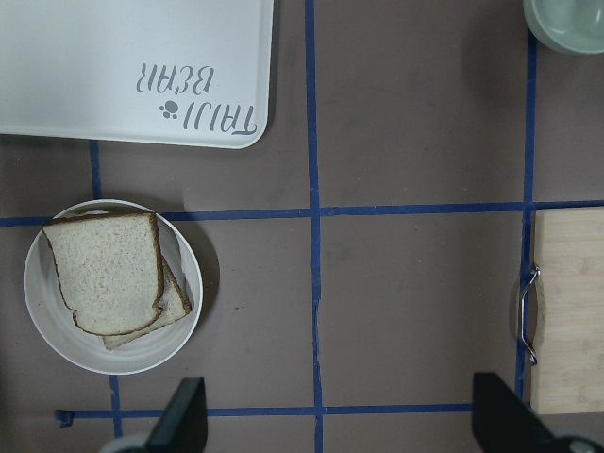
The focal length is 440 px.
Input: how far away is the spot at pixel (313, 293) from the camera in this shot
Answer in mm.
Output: 506 millimeters
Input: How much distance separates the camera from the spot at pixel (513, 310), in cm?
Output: 50 centimeters
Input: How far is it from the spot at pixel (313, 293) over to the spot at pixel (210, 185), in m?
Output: 0.17 meters
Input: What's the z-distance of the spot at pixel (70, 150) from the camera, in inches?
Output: 19 inches
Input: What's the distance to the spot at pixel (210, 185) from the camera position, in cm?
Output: 49 centimeters
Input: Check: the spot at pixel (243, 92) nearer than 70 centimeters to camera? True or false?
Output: True
